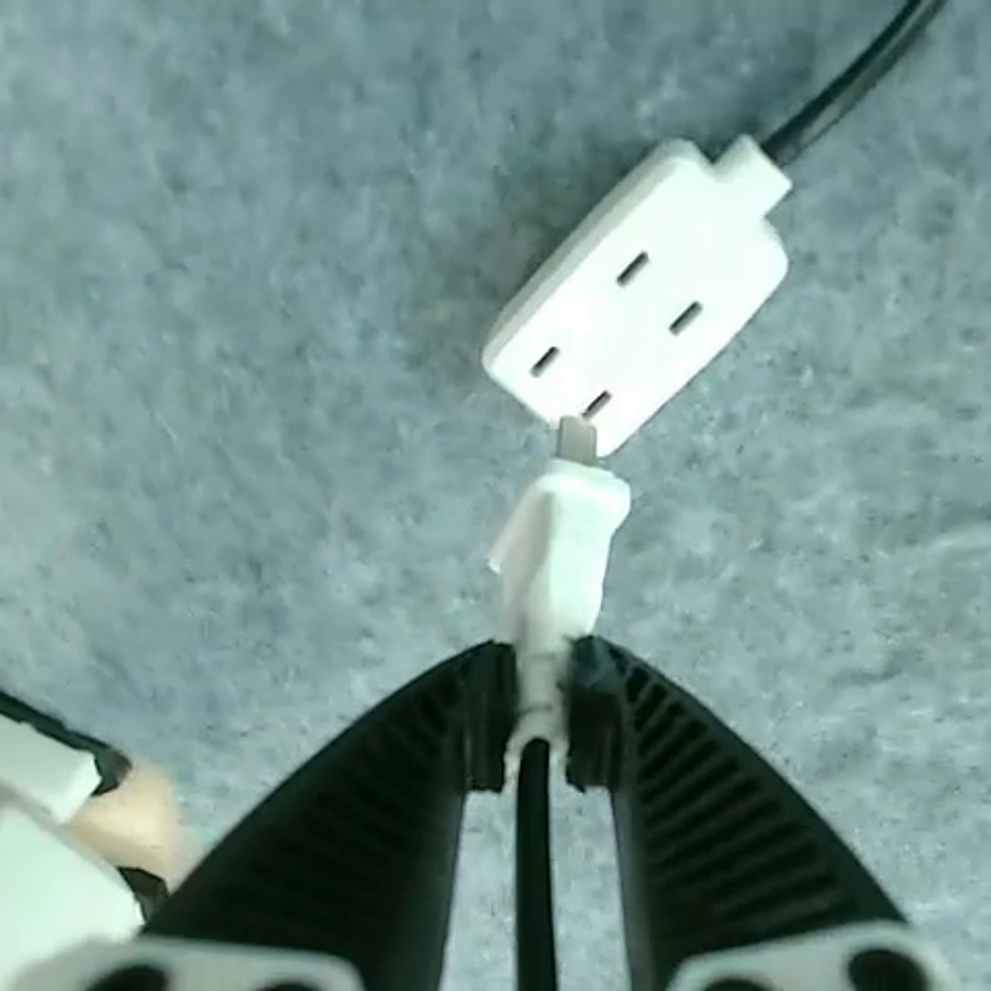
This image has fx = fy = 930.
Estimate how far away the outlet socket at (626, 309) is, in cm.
15.1
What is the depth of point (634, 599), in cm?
20.1
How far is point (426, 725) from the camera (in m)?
0.106
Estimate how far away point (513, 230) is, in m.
0.166
